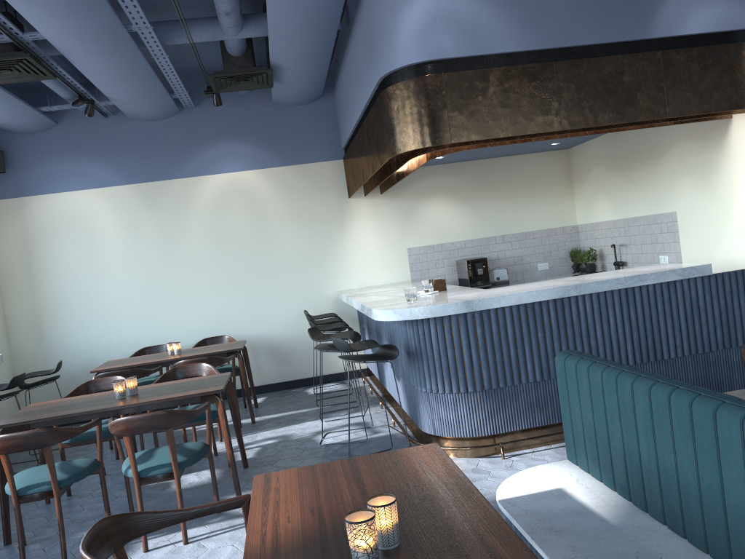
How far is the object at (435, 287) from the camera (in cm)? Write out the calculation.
Opposite edges: (422, 287), (446, 284)
Real span: about 20.2 cm
Span in pixels = sqrt((446 - 422)^2 + (287 - 284)^2) = 24 px
Focal length: about 650 px
Depth = focal length * real span / span in pixels = 650 * 20.2 / 24 = 547.1 cm
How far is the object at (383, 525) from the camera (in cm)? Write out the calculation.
Opposite edges: (379, 494), (393, 548)
Real span: about 14.4 cm
Span in pixels = sqrt((393 - 379)^2 + (548 - 494)^2) = 56 px
Depth = focal length * real span / span in pixels = 650 * 14.4 / 56 = 167.1 cm
